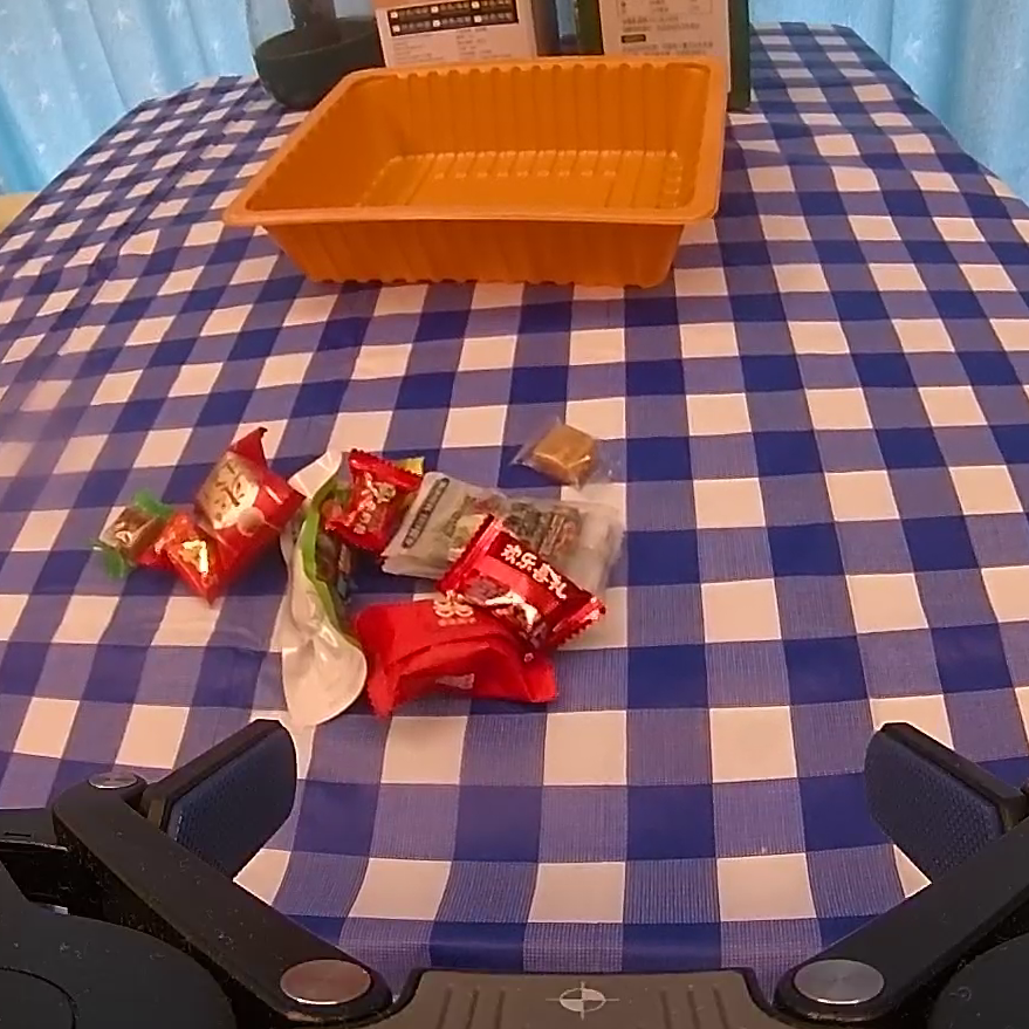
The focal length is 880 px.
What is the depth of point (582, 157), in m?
0.573
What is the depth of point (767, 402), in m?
0.400
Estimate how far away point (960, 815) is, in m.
0.097
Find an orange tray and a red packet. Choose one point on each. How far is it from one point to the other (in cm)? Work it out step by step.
Orange tray: pixel (567, 171), depth ≈ 56.1 cm
Red packet: pixel (495, 574), depth ≈ 30.9 cm
Gap in the image plane ≈ 25.6 cm
Depth gap = 56.1 - 30.9 = 25.2 cm
Straight-line distance = sqrt(gap in the image plane^2 + depth gap^2) = sqrt(25.6^2 + 25.2^2) = 35.9 cm
